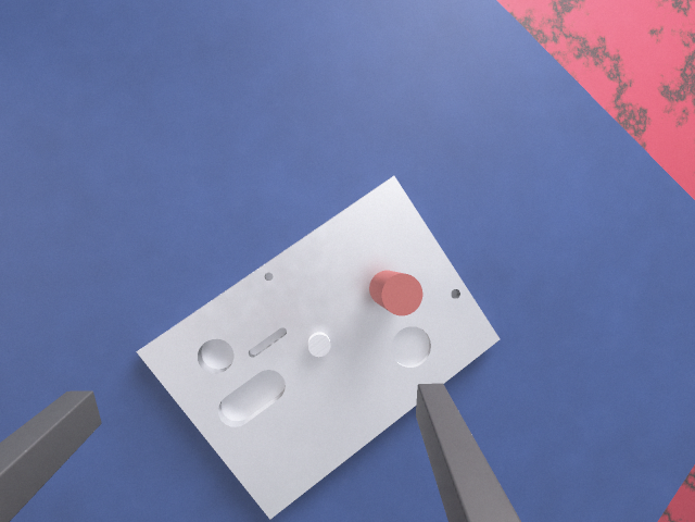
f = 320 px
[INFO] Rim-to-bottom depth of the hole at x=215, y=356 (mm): 9
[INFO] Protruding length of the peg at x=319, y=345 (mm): 6
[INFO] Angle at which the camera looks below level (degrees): 82
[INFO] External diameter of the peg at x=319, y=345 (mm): 15
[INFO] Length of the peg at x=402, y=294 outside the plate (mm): 35
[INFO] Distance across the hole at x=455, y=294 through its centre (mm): 7
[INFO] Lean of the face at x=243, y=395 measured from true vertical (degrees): 90
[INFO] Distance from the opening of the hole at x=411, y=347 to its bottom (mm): 3
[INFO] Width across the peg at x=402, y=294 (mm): 25
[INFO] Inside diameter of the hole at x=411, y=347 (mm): 29
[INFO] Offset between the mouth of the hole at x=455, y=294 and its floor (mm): 5
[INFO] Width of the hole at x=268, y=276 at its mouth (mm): 6
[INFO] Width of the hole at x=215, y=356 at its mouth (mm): 23
